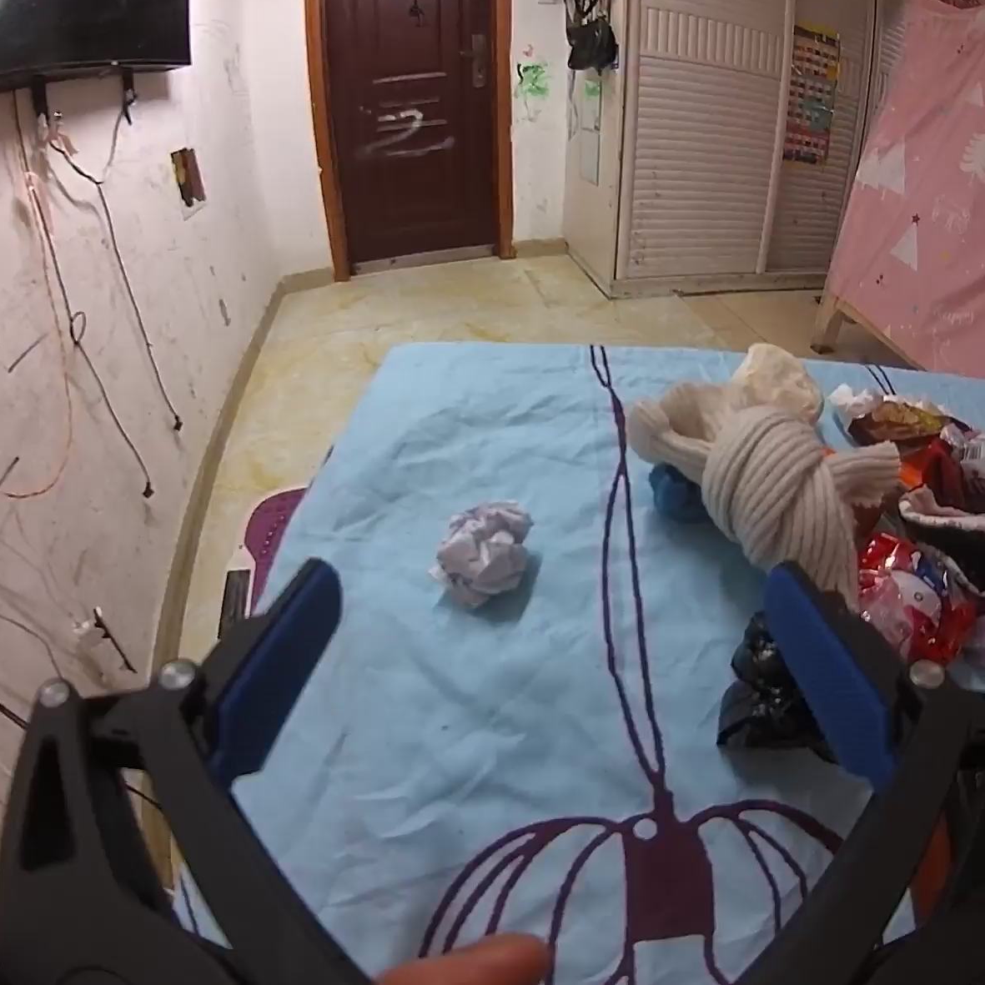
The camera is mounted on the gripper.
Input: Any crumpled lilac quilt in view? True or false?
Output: False.
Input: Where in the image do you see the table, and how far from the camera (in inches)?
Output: [512, 720], 5.8in
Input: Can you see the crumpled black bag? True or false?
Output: True.
